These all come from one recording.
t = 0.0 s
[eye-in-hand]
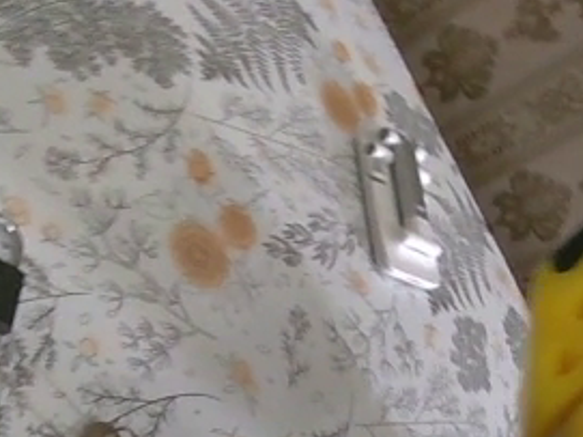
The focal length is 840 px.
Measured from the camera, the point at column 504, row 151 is 76.2 cm away.
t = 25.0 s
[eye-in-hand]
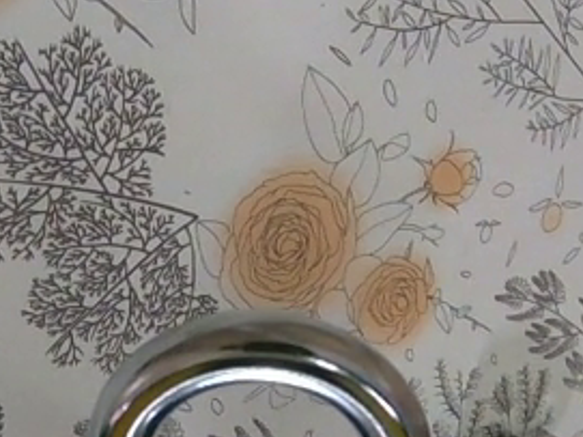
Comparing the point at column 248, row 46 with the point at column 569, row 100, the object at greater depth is the point at column 569, row 100.
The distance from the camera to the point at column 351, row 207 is 22.9 cm.
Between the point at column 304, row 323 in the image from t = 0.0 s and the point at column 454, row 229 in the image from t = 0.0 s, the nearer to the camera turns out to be the point at column 304, row 323 in the image from t = 0.0 s.
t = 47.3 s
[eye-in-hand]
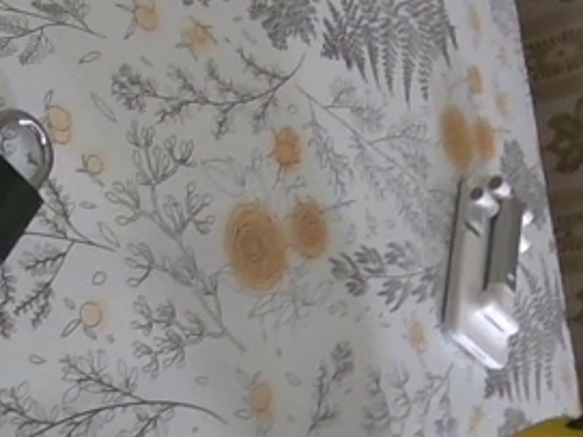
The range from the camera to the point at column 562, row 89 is 69.3 cm.
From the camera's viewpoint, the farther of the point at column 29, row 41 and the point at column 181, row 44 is the point at column 181, row 44.
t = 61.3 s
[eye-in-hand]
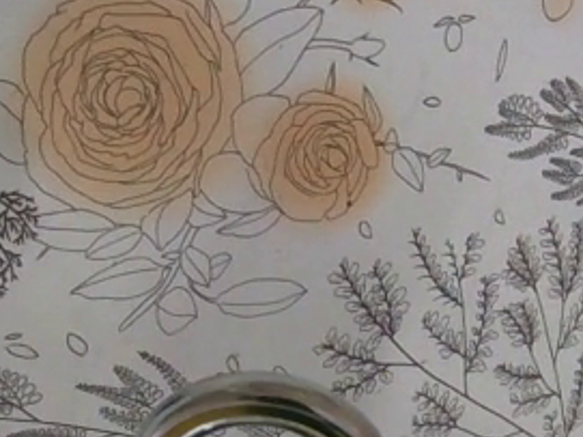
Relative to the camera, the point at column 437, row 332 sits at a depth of 20.2 cm.
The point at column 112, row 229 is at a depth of 15.5 cm.
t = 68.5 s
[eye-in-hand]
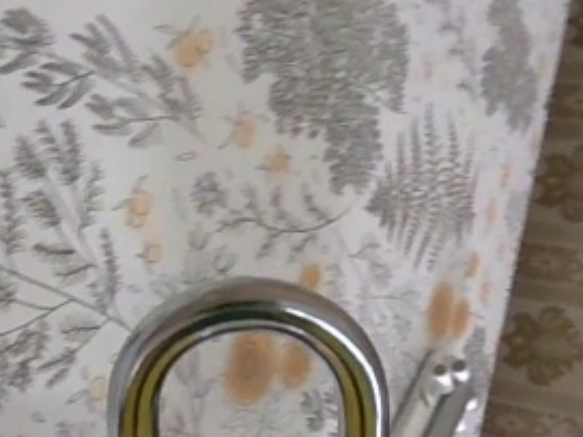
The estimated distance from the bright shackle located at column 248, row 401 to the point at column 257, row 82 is 14.2 cm.
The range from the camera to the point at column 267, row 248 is 38.3 cm.
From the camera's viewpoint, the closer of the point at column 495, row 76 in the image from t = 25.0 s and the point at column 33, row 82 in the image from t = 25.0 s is the point at column 33, row 82 in the image from t = 25.0 s.
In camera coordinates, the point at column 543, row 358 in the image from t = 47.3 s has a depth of 59.2 cm.
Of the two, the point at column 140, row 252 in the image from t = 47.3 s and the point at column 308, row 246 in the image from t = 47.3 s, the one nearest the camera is the point at column 140, row 252 in the image from t = 47.3 s.
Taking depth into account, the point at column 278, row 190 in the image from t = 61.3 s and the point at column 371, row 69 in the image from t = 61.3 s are 3.0 cm apart.
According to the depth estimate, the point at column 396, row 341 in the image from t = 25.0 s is 24.9 cm from the camera.
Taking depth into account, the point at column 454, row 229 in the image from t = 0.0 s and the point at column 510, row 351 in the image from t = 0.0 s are 10.8 cm apart.
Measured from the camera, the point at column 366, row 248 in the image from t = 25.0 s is 23.5 cm away.
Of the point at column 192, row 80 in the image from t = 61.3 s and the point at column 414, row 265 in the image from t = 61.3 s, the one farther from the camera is the point at column 414, row 265 in the image from t = 61.3 s.
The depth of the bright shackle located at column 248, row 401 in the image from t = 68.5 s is 38.2 cm.
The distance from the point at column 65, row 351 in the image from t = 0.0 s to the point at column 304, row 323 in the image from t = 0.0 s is 16.7 cm.
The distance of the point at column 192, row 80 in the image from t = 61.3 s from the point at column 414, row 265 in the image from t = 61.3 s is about 6.9 cm.
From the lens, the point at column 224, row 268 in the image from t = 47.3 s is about 35.1 cm away.
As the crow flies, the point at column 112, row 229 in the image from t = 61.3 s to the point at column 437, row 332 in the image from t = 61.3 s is 8.7 cm.
